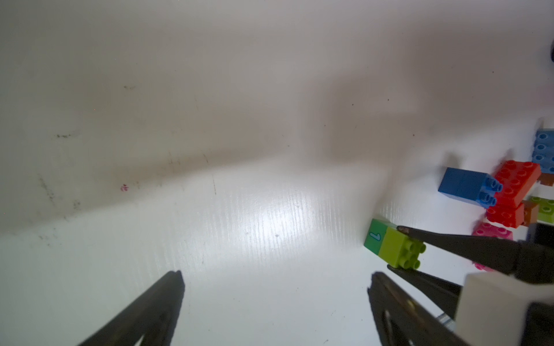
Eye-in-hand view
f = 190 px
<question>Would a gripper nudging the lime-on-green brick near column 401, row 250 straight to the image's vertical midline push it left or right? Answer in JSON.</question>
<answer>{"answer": "left"}</answer>
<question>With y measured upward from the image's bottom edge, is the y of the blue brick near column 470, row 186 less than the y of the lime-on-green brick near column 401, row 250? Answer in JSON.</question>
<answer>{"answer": "no"}</answer>
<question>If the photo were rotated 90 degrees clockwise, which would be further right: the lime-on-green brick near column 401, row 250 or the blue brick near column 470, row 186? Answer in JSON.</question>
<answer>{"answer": "the blue brick"}</answer>
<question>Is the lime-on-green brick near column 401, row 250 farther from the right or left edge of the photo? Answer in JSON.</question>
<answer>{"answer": "left"}</answer>
